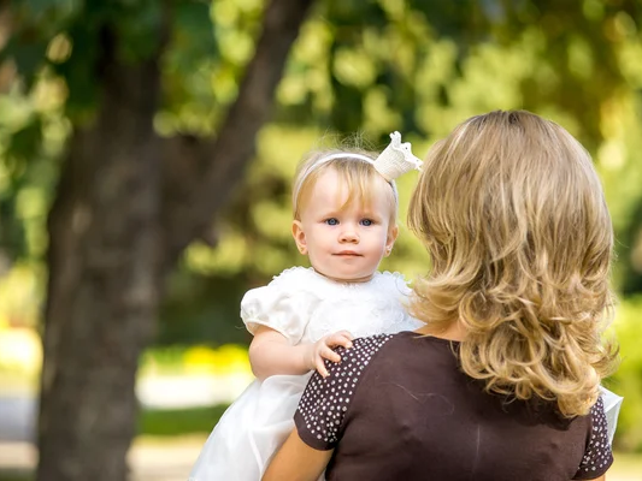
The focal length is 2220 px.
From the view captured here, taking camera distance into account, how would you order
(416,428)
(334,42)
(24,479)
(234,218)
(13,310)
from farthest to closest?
(13,310)
(234,218)
(24,479)
(334,42)
(416,428)

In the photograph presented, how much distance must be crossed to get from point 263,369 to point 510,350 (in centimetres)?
66

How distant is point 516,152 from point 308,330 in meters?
0.71

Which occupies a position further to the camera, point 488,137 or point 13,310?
point 13,310

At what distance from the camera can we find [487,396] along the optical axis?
148 inches

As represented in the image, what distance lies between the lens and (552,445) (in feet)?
12.5

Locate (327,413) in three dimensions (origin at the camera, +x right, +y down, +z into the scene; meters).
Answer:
(0.01, 0.29, 3.76)

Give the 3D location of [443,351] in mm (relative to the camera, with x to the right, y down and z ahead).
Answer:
(208, 189, 3765)

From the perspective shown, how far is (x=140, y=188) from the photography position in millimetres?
11615

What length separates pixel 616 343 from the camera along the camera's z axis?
404 centimetres

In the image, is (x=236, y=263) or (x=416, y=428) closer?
(x=416, y=428)

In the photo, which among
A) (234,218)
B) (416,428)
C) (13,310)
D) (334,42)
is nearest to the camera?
(416,428)

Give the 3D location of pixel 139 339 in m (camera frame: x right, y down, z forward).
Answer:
(-0.97, 0.53, 11.89)

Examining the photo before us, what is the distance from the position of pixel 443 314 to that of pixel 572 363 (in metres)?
0.23

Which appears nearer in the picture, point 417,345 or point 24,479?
point 417,345

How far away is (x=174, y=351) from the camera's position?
50.6 meters

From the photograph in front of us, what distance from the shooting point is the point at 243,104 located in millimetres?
11930

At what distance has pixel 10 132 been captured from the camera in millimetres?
12988

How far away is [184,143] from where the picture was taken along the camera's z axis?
41.1 ft

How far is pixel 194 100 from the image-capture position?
16898mm

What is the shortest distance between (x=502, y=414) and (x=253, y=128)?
8351mm

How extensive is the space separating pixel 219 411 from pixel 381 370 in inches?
1098

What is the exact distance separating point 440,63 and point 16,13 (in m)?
11.6
